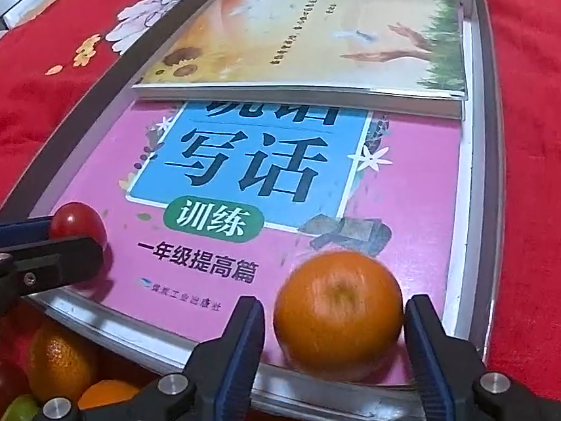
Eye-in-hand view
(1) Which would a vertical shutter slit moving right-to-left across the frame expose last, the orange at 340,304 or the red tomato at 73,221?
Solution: The red tomato.
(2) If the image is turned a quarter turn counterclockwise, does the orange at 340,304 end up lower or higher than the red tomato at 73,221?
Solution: Higher.
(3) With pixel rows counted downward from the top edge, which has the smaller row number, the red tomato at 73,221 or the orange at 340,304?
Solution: The red tomato.
